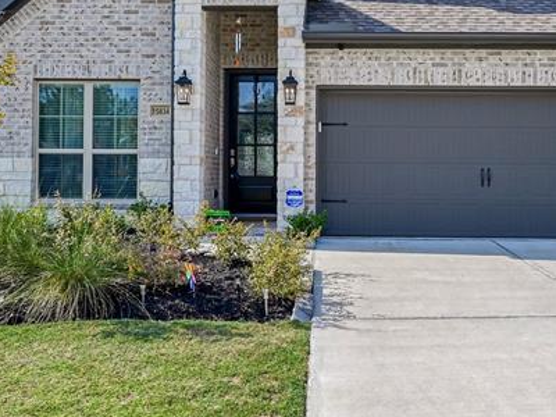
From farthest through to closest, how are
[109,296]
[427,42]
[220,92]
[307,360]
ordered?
[220,92] → [427,42] → [109,296] → [307,360]

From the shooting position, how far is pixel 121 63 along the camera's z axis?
10934 millimetres

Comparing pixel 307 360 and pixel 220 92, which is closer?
pixel 307 360

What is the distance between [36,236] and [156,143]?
4.64m

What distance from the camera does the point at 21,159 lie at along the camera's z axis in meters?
11.0

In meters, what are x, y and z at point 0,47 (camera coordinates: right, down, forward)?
(-4.85, -2.83, 10.87)

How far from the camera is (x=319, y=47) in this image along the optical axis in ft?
32.6

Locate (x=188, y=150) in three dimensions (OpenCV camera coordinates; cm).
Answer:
(-142, -95, 1010)

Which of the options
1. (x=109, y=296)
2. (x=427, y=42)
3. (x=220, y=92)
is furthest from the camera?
(x=220, y=92)

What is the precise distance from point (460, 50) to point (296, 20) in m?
2.60

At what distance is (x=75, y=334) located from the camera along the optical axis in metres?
5.23

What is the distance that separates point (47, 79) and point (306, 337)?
25.6 ft

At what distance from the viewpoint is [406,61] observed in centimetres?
993

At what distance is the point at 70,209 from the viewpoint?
7.87 m

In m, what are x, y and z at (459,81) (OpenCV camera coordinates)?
(2.81, -2.01, 9.94)

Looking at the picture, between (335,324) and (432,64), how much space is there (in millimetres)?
5695

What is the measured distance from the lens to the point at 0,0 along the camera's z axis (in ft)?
34.6

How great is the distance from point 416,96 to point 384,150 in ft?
3.29

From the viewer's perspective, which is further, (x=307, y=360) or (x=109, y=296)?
(x=109, y=296)

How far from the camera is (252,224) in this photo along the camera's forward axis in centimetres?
1083

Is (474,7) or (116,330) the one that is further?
(474,7)

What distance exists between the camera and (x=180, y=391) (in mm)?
4094

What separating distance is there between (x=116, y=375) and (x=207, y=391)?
65 centimetres
